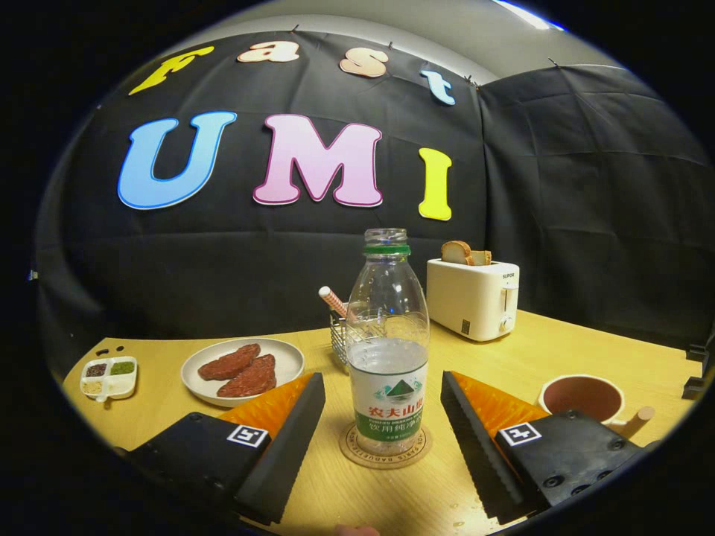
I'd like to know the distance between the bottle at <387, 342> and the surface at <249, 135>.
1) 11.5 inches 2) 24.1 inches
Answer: 2
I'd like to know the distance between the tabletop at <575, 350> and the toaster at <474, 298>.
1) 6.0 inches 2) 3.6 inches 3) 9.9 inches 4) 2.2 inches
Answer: 3
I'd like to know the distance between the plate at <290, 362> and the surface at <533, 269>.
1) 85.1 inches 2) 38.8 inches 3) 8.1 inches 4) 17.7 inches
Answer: 2
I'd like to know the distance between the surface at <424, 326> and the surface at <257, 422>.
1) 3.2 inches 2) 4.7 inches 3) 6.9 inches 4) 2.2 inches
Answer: 2
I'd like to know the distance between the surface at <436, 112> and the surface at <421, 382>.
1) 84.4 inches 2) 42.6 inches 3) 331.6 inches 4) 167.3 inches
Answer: 2
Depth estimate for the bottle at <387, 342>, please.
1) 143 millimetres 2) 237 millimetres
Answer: 1
